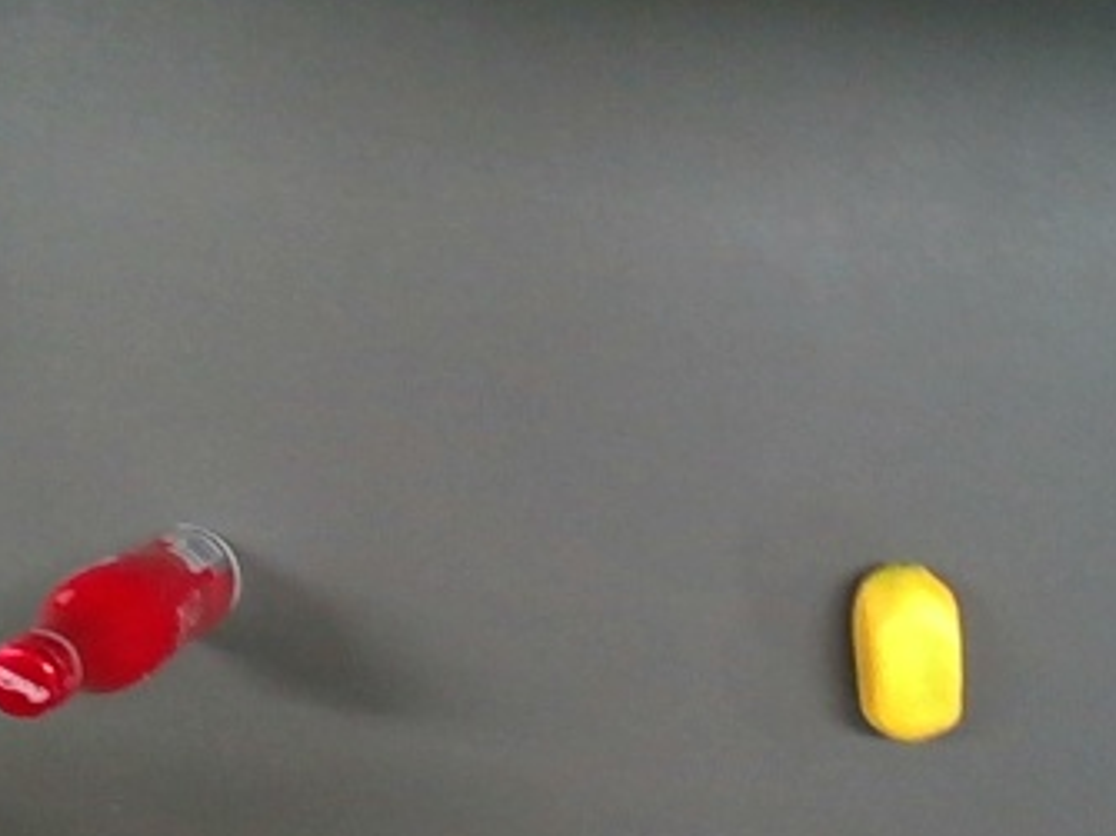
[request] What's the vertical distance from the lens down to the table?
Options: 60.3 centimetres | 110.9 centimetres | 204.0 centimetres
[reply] 60.3 centimetres
